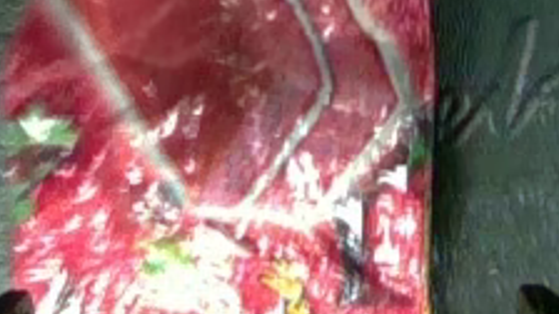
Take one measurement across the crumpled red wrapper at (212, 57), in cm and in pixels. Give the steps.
True size ≈ 5.5 cm
Opposite edges: (13, 38), (433, 78)
Size in the image = √((433 - 13)² + (78 - 38)²) = 422 px
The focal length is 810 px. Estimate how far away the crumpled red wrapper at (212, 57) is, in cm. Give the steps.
Depth = focal length · true size / size in the image = 810 · 5.5 / 422 = 10.6 cm
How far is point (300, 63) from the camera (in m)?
0.101
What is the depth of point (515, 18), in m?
0.105
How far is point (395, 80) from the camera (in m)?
0.101
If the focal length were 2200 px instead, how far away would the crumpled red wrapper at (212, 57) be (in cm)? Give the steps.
Depth = focal length · true size / size in the image = 2200 · 5.5 / 422 = 28.7 cm
